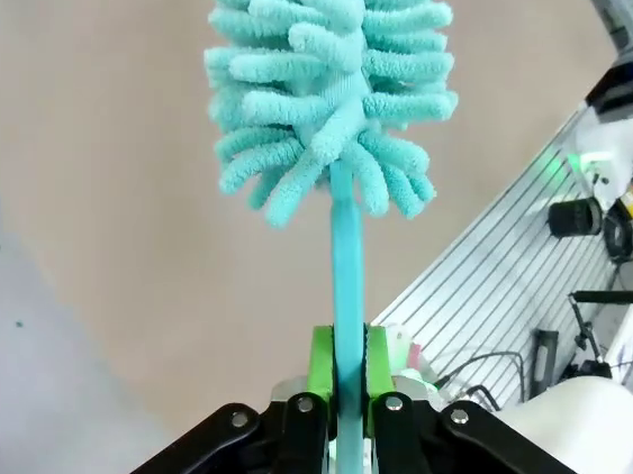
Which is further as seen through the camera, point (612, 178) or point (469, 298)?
point (612, 178)

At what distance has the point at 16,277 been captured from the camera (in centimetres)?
79.9

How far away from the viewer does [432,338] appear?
0.647 m

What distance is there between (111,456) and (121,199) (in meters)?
0.879

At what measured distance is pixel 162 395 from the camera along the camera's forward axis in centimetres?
35.9

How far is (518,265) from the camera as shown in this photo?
2.429ft

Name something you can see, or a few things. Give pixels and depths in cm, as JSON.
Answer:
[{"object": "fluffy teal duster", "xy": [332, 75], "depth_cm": 11.0}]

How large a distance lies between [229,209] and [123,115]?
0.144 m

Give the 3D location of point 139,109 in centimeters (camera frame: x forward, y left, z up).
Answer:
(36.4, 17.4, 12.5)

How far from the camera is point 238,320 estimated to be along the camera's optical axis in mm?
393

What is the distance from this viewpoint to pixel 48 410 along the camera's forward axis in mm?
821

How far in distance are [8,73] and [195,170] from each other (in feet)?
0.770

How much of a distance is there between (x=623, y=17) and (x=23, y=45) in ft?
6.815

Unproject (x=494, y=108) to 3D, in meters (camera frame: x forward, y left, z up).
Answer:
(0.544, -0.261, 0.191)

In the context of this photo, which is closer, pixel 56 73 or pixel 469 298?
pixel 56 73

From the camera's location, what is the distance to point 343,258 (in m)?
0.125

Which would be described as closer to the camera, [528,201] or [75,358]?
[528,201]

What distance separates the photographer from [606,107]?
1932mm
